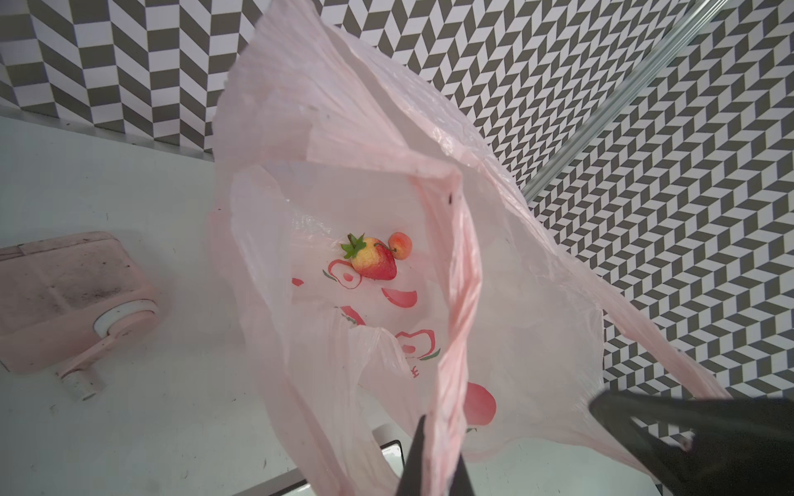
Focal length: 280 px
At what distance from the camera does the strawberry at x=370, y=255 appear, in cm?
39.5 cm
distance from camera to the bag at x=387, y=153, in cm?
9.6 cm
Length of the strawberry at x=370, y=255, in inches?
3.2 in
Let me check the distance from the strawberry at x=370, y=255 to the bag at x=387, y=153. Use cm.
30.6 cm
